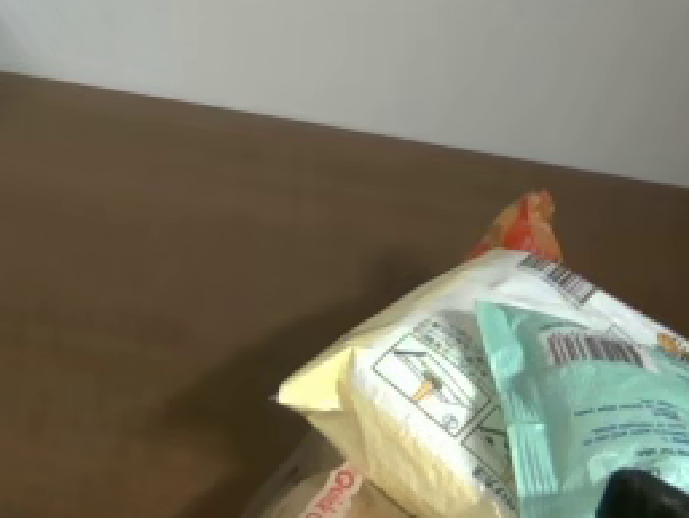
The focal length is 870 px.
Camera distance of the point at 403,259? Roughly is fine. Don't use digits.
fifty centimetres
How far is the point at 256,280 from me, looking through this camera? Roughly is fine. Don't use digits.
forty-five centimetres
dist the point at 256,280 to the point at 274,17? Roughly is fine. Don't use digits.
twenty-three centimetres
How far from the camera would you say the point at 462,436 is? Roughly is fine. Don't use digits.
twenty-six centimetres
